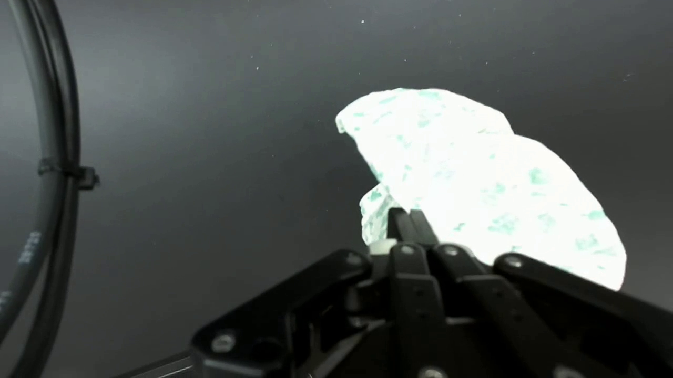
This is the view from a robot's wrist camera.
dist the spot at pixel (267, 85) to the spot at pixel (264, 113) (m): 0.030
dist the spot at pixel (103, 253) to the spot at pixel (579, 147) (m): 0.568
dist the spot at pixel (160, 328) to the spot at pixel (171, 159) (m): 0.221
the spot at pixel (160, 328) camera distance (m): 0.490
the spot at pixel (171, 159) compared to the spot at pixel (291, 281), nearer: spot at pixel (291, 281)
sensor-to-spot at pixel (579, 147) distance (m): 0.433
